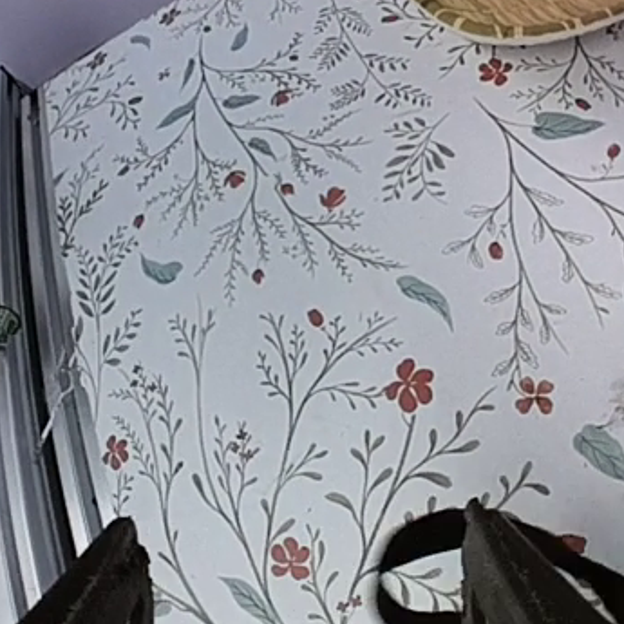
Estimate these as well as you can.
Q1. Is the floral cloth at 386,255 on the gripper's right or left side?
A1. Right.

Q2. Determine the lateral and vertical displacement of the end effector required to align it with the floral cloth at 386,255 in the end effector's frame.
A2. Right by 36 mm, down by 31 mm.

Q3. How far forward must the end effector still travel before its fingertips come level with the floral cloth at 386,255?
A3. Approximately 164 mm.

